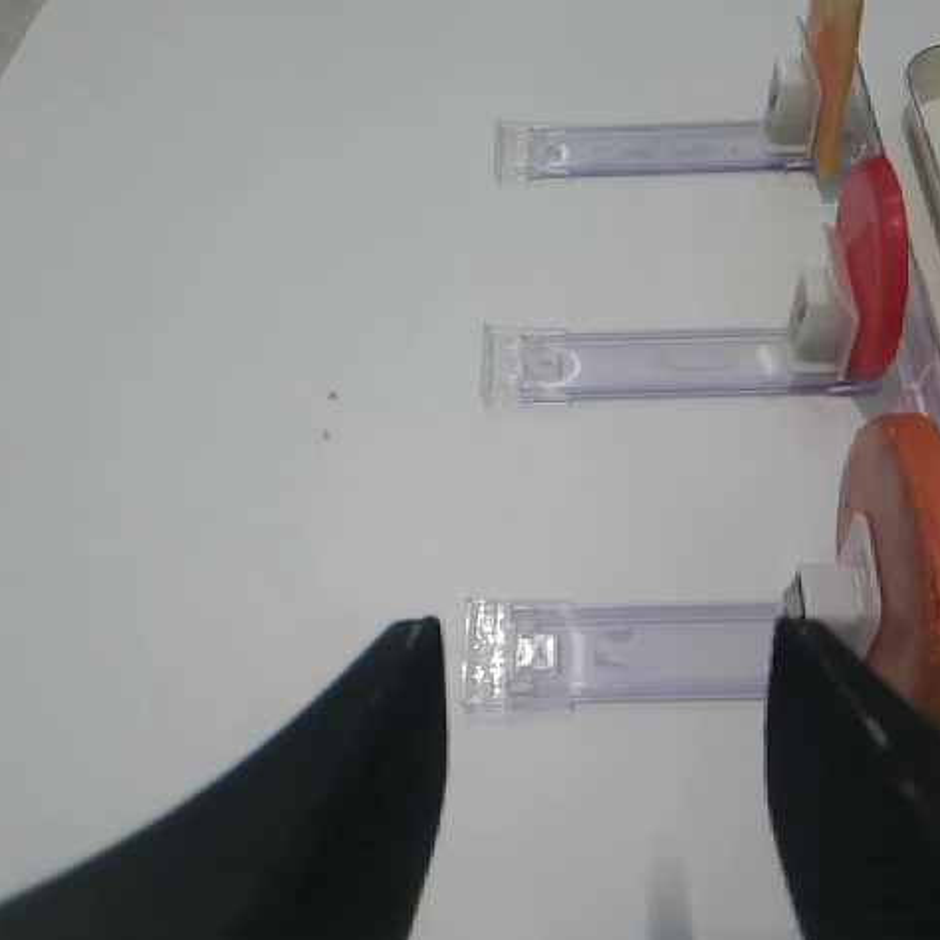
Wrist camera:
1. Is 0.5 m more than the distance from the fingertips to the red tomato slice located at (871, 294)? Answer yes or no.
yes
